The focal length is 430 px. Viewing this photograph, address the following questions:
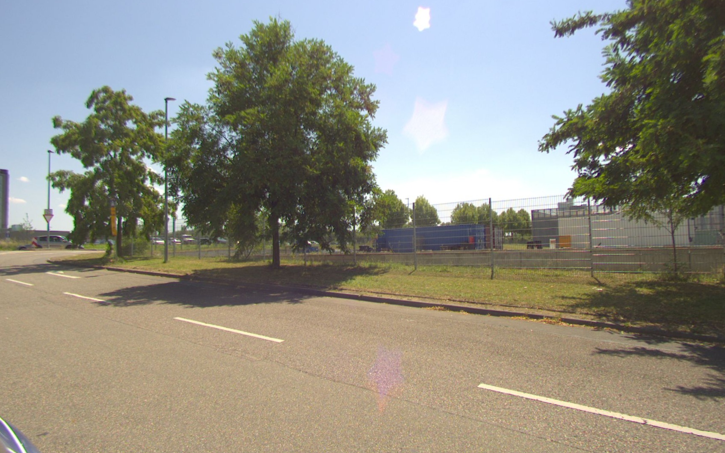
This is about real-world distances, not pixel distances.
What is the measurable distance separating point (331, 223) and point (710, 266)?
966cm

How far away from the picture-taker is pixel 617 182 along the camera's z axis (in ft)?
25.8

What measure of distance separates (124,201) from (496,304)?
19.6 metres

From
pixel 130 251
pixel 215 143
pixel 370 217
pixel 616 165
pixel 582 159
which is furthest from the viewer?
pixel 130 251

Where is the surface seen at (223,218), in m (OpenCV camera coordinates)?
(-4.96, -0.28, 15.16)

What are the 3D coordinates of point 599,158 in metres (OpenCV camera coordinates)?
(4.93, -1.38, 8.98)

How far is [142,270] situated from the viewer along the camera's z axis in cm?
1638

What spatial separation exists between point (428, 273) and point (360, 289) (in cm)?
306

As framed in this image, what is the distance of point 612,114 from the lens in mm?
7183

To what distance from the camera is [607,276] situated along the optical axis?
402 inches

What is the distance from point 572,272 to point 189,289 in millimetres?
10288

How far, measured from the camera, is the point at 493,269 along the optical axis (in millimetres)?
11972

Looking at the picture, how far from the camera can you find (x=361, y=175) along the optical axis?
45.4ft

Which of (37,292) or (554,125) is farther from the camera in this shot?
(37,292)

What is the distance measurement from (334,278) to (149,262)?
470 inches

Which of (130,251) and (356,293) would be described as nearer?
(356,293)

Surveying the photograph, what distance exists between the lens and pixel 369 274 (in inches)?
516

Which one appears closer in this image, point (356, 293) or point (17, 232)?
point (356, 293)

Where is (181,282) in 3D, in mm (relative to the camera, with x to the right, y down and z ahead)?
(-5630, 1711, 13155)

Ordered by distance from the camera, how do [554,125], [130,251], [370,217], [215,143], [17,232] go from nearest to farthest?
[554,125] → [215,143] → [370,217] → [130,251] → [17,232]

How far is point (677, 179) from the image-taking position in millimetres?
7086

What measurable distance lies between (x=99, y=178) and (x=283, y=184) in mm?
16183

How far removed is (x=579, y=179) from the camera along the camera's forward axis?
7.87m
